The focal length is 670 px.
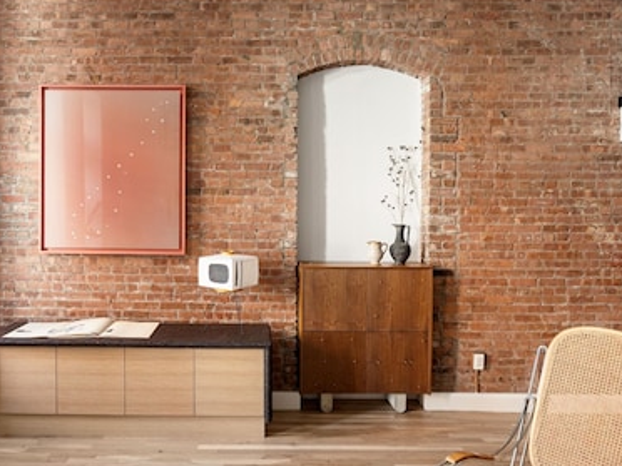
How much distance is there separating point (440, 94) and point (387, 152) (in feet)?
2.09

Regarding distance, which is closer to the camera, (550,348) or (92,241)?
(550,348)

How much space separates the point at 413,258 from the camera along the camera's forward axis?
5.71 metres

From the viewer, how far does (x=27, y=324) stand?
16.8ft

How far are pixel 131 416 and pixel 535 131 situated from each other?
3.84m

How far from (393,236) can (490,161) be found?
0.99m

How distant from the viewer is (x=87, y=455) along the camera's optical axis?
173 inches

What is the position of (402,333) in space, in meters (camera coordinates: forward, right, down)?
(5.33, 0.70, 0.78)

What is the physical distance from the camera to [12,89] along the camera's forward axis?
17.2 ft

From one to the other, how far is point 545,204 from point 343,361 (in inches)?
81.6

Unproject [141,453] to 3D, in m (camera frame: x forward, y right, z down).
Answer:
(4.45, -1.14, 1.47)

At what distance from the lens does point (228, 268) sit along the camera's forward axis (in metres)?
4.90

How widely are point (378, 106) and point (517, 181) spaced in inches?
50.3

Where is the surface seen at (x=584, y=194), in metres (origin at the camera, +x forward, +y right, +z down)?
(5.58, 2.20, -0.32)

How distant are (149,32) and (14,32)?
1.11 metres

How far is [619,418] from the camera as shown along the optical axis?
2.84 metres

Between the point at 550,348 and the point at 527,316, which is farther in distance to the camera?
the point at 527,316

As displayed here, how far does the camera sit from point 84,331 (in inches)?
191

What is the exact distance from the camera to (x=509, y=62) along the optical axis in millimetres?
5495

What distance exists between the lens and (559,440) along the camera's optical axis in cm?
303

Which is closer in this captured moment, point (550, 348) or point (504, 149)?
point (550, 348)
